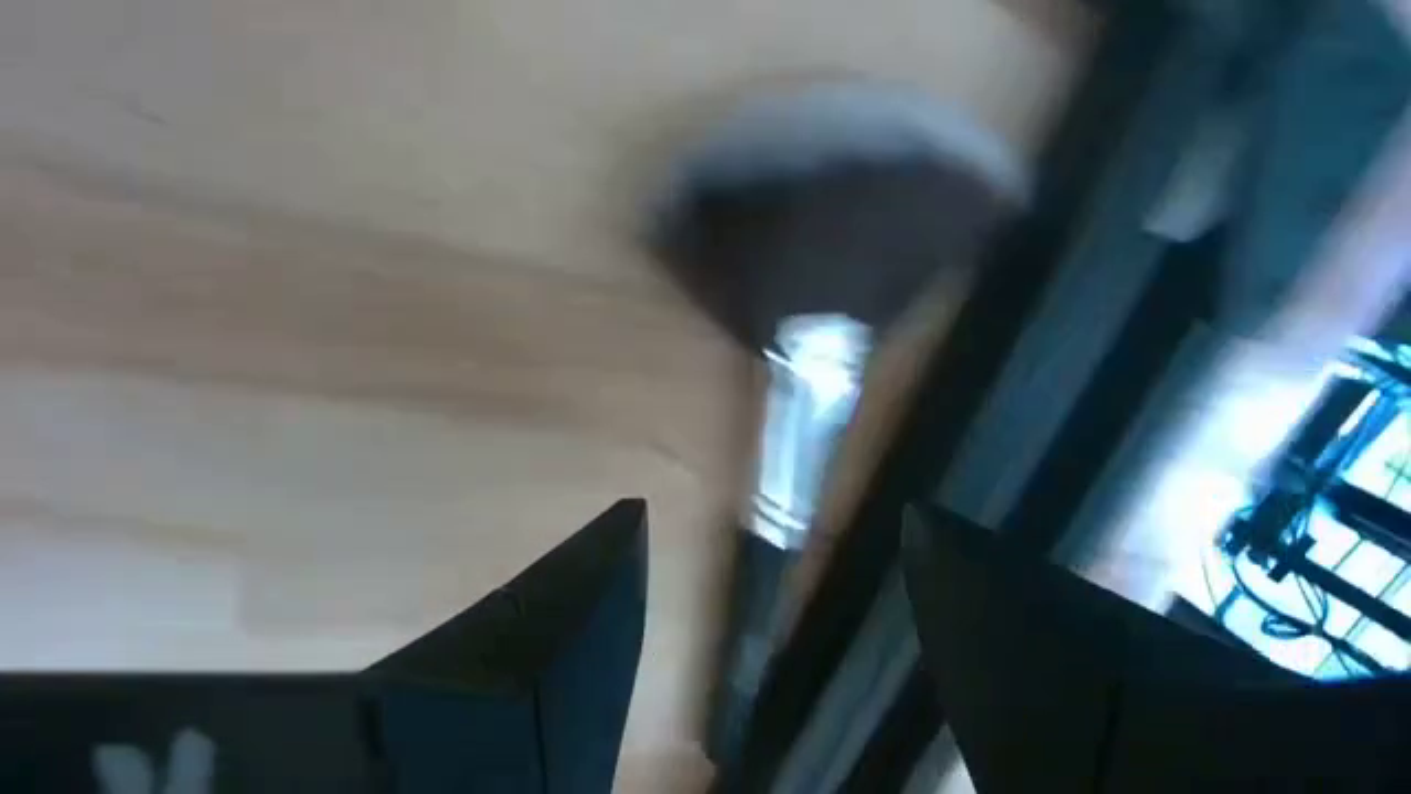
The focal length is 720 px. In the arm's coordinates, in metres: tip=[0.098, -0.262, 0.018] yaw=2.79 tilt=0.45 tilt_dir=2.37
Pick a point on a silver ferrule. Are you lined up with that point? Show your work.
Silver ferrule: pixel (816, 356)
Going straight down, the gripper lands at: (693, 416)
Error right in the picture ≈ 0.024 m
Error up in the picture ≈ 0.010 m
Picture right, in the arm's axes = (cos(yaw), sin(yaw)) = (cos(2.79), sin(2.79)) = (-0.939, 0.344)
Picture up, in the arm's axes = (-sin(yaw), cos(yaw)) = (-0.344, -0.939)
Move = error right * picture right + error up * picture up = 0.024 * (-0.939, 0.344) + 0.010 * (-0.344, -0.939) = (-0.026, -0.001) m
Target = tip + move = (0.098, -0.262) + (-0.026, -0.001) = (0.072, -0.263) m
Distance to move = sqrt((-0.026)^2 + (-0.001)^2) = 0.026 m
Lined up (within 0.02 m)? 0.026 >= 0.02, so no
